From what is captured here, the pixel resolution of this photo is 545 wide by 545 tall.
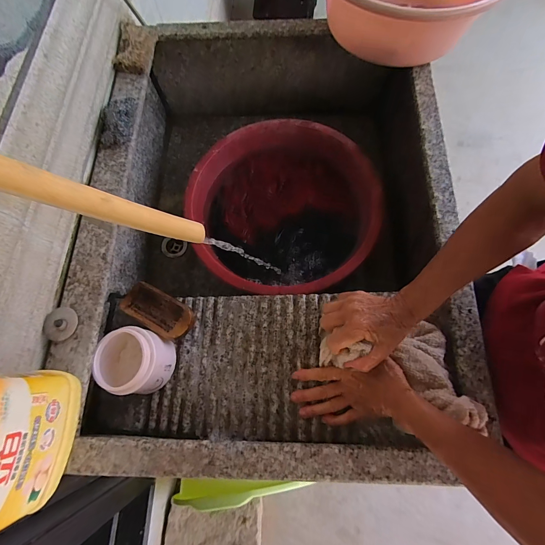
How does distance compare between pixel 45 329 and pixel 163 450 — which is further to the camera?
pixel 45 329

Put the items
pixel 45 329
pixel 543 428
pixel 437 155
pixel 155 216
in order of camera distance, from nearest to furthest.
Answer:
pixel 155 216, pixel 543 428, pixel 45 329, pixel 437 155

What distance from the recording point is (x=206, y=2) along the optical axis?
3.861 ft

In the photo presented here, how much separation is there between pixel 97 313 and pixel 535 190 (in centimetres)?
54.3

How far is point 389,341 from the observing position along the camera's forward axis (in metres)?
0.368

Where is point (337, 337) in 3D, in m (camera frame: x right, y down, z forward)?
(0.082, 0.082, 0.381)

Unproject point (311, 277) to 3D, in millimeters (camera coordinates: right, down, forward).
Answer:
(74, 10, 576)

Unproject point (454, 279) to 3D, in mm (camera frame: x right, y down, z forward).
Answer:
(208, 8, 345)

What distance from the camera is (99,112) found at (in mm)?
521

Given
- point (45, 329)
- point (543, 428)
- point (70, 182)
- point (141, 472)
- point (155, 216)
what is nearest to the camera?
point (70, 182)

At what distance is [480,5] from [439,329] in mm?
463

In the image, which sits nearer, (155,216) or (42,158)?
(155,216)

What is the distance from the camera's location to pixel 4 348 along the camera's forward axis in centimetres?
35.8

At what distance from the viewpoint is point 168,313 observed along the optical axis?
49.4cm

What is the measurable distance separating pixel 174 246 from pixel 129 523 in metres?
0.711

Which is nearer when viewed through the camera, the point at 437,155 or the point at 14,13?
the point at 14,13

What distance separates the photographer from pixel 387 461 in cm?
36.2

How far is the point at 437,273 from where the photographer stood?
1.156 feet

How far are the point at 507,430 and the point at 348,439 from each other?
7.67 inches

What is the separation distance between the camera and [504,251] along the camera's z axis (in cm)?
31.9

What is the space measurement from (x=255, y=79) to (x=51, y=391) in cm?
72.1

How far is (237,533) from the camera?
87.8 cm

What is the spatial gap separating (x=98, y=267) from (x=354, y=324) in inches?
15.02
